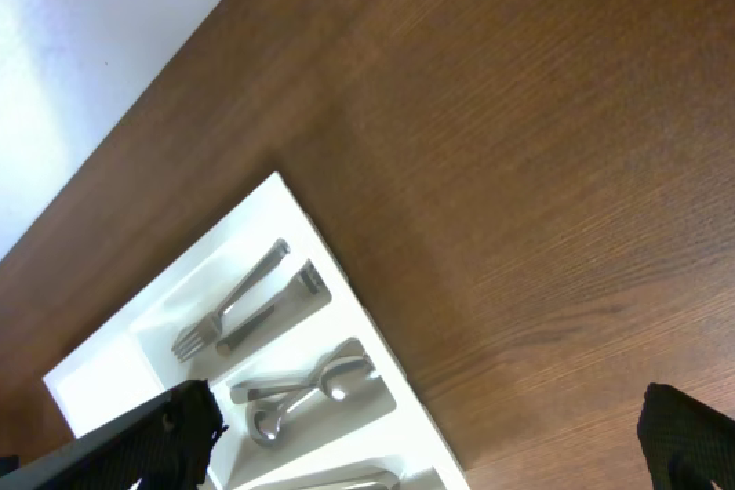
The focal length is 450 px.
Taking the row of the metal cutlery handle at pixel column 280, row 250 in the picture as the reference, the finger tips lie below it.
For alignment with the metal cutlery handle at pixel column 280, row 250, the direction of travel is left.
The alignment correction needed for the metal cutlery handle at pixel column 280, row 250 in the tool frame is 14.0 centimeters to the left and 11.6 centimeters down.
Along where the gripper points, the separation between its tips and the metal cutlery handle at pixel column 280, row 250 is 31.2 centimeters.
